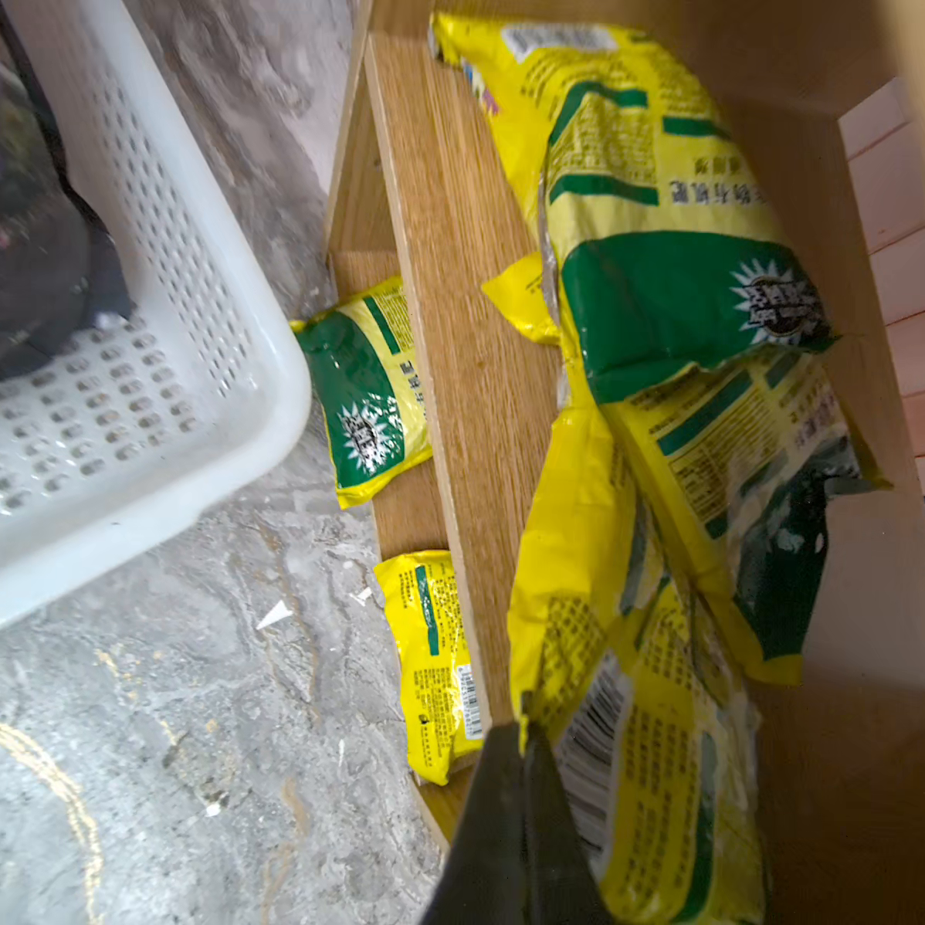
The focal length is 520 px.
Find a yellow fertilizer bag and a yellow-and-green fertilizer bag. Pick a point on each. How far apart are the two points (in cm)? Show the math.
Yellow fertilizer bag: at (418, 579), depth ~ 29.8 cm
Yellow-and-green fertilizer bag: at (357, 340), depth ~ 29.4 cm
Difference in the image plane ~ 13.1 cm
Depth difference = 29.8 - 29.4 = 0.4 cm
Distance = sqrt(difference in the image plane**2 + depth difference**2) = sqrt(13.1**2 + 0.4**2) = 13.1 cm
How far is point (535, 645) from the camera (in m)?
0.087
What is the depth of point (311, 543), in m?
0.308
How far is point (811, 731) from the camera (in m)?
0.223
